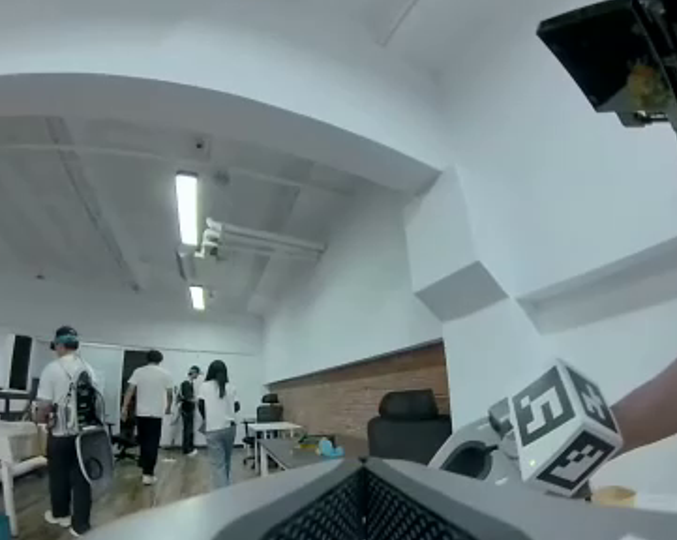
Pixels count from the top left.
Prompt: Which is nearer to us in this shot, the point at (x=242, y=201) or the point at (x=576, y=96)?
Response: The point at (x=576, y=96)

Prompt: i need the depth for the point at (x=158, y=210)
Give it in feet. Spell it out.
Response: Eleven feet

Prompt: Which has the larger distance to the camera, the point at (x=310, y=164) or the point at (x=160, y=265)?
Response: The point at (x=160, y=265)

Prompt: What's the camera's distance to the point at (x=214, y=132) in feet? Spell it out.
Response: Four feet

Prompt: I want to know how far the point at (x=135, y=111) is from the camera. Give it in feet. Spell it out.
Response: Three feet

